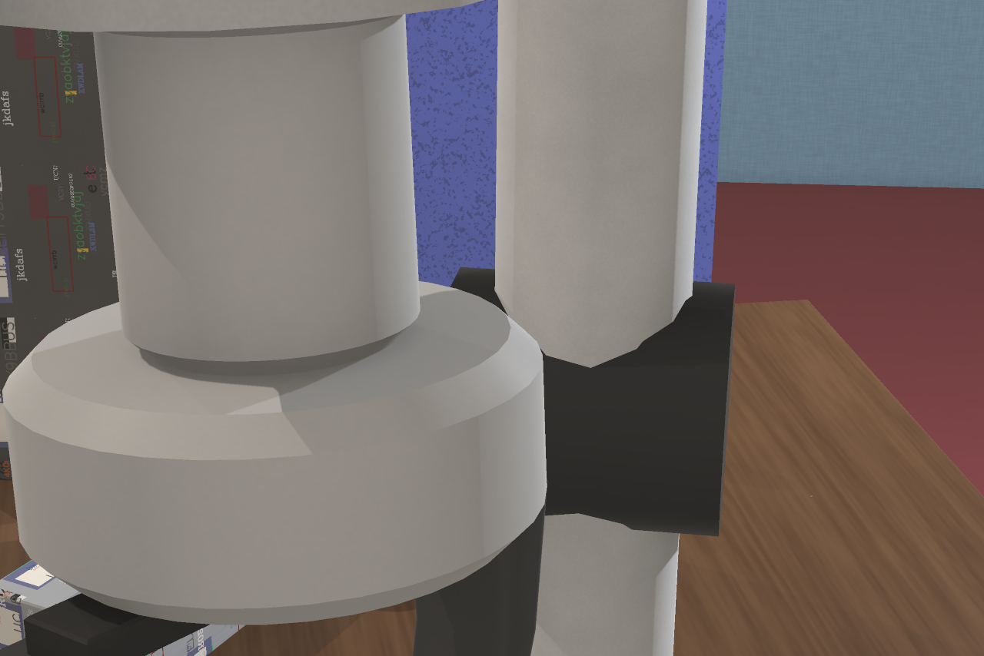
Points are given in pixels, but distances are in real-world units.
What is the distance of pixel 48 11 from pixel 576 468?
0.48 metres

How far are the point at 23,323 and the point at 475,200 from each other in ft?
2.01

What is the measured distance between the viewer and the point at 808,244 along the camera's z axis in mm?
3627

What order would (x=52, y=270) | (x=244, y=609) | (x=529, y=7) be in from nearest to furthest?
(x=244, y=609), (x=529, y=7), (x=52, y=270)

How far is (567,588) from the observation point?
72.4cm

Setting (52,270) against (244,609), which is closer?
(244,609)

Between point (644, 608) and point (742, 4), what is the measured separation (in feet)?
10.62

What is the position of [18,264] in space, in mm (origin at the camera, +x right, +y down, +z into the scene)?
(-262, -35, 1052)

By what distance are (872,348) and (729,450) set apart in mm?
2059

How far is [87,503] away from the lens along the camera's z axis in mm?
247

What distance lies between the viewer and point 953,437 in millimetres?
2828

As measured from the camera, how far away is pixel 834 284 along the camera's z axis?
342.6 cm

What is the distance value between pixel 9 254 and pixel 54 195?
4.4cm

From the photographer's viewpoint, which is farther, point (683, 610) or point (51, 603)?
point (683, 610)

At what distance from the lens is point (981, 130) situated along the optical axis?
391.9 centimetres

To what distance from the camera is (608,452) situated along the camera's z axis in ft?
2.26

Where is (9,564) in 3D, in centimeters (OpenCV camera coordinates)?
(-25.6, 12.6, 101.0)

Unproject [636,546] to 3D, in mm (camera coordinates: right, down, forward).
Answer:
(55, 83, 722)

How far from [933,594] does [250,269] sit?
79.8 centimetres

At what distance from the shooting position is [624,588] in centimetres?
72.6

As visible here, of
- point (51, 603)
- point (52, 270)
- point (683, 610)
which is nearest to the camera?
point (51, 603)

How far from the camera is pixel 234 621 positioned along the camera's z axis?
0.25 m

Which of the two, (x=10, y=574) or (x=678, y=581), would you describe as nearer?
(x=10, y=574)
